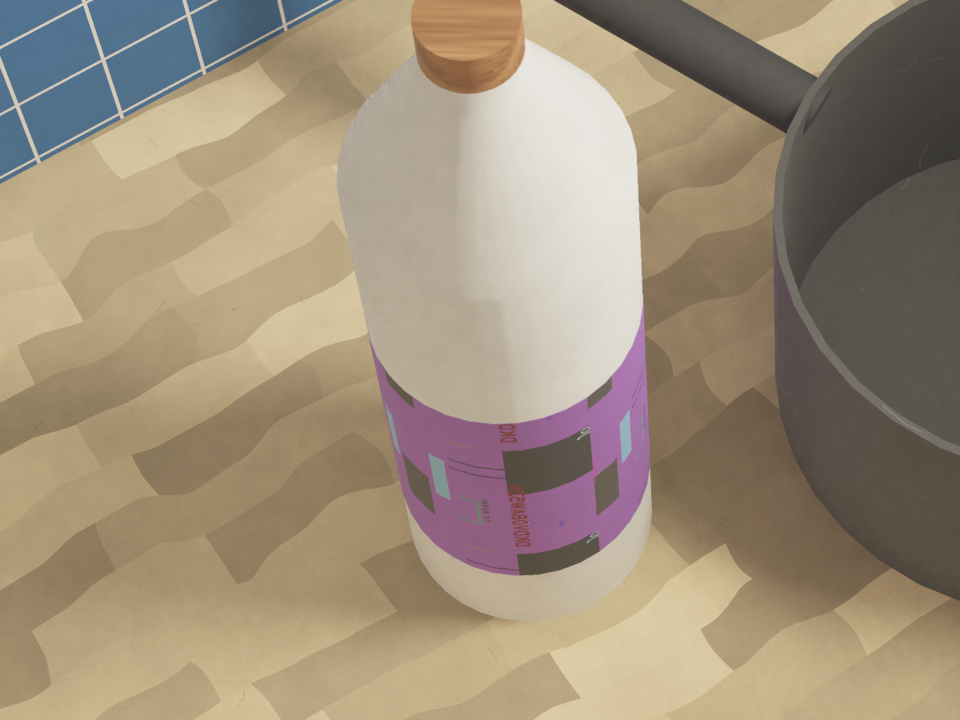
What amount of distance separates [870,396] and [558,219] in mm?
164

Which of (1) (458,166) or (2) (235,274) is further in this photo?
(2) (235,274)

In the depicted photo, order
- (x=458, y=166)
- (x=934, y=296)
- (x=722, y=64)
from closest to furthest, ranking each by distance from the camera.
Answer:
1. (x=458, y=166)
2. (x=722, y=64)
3. (x=934, y=296)

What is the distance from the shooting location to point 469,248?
31.99 inches

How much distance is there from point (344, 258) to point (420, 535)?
13.8cm

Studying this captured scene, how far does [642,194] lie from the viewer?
1.11 meters

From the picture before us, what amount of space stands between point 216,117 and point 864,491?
0.31 m

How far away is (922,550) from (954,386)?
8.3 cm

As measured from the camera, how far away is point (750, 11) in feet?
3.75

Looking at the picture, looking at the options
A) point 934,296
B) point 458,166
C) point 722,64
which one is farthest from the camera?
point 934,296

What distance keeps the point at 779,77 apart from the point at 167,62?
0.869 ft

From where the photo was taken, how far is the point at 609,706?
3.311ft

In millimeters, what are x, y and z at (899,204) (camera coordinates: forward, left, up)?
(1092, -159, 59)

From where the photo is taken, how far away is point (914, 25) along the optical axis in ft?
3.31

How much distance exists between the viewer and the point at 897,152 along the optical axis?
1077 millimetres

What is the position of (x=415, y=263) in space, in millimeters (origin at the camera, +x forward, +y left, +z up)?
(821, 18, 27)

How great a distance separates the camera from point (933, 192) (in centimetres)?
109.3

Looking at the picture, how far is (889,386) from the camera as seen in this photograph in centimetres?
105.6

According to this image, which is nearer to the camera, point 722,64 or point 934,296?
point 722,64

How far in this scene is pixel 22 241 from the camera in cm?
111.6

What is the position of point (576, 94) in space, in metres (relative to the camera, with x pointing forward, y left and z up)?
(0.817, -0.027, 0.075)

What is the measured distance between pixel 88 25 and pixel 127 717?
0.26 m
